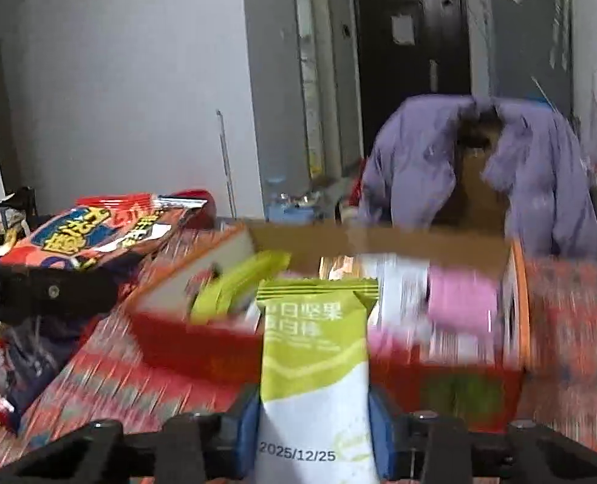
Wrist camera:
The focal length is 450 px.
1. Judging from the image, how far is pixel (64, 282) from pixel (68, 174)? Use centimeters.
A string stretched from pixel (64, 282) to pixel (68, 174) would measure 408 cm.
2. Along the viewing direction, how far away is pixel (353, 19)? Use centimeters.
The distance between the lens and pixel (353, 19) is 435 cm.
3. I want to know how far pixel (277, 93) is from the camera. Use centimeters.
Measured from the camera, pixel (277, 93) is 312 cm away.
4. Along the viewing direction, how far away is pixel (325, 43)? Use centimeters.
Pixel (325, 43) has a depth from the camera of 394 cm.
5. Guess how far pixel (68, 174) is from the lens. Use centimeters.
Seen from the camera, pixel (68, 174) lies at a depth of 367 cm.
